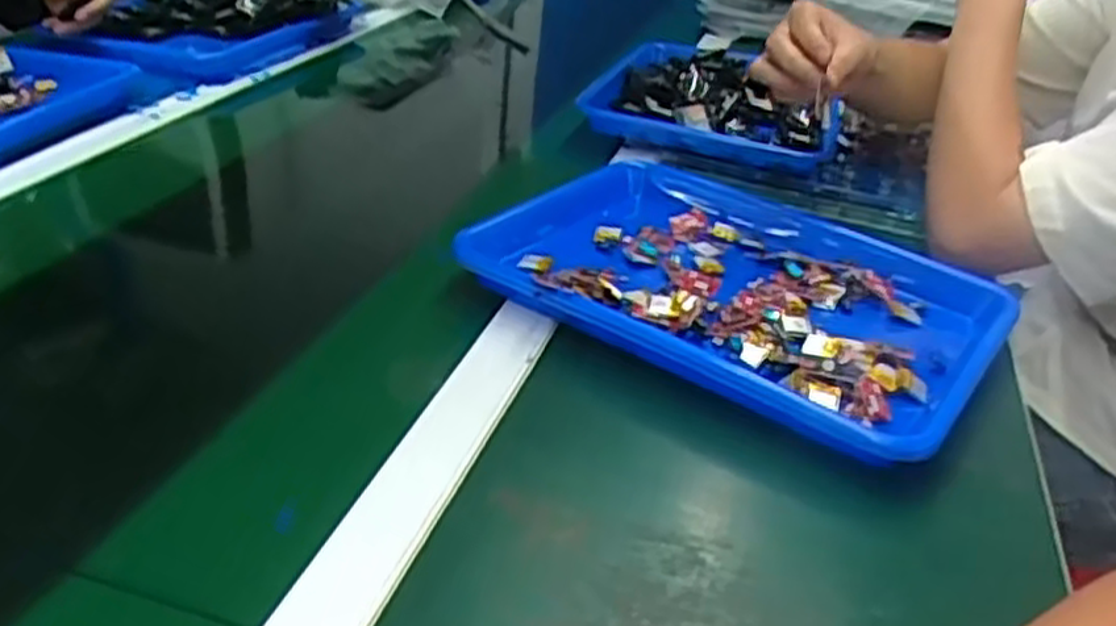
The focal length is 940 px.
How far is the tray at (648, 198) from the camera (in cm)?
66.6
